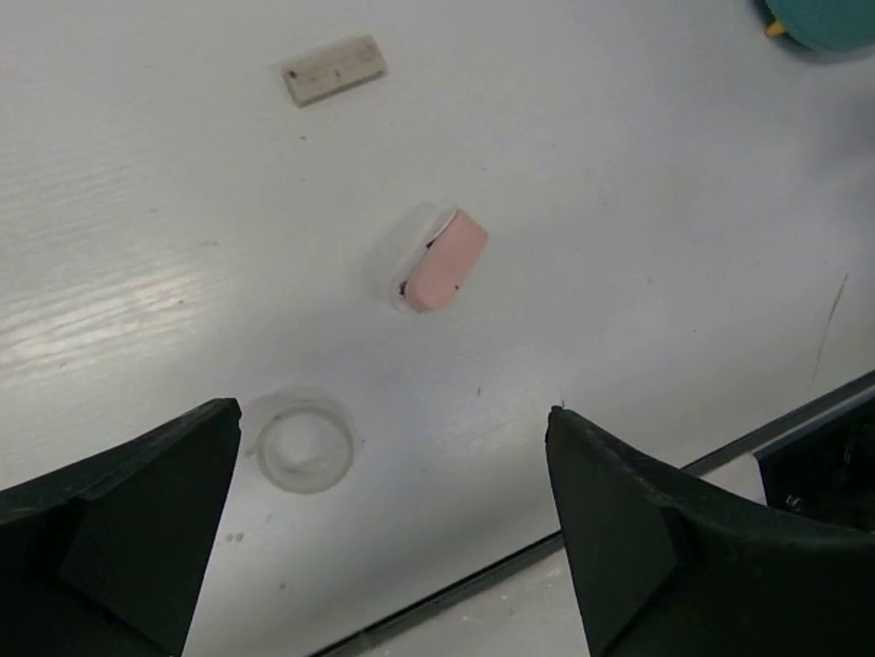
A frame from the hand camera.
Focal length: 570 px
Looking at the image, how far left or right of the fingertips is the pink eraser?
16 millimeters right
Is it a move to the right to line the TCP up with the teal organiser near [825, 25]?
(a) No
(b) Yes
(b)
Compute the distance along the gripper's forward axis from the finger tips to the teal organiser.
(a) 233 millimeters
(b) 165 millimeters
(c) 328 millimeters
(c)
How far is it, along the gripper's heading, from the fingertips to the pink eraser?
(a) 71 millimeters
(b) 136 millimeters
(b)
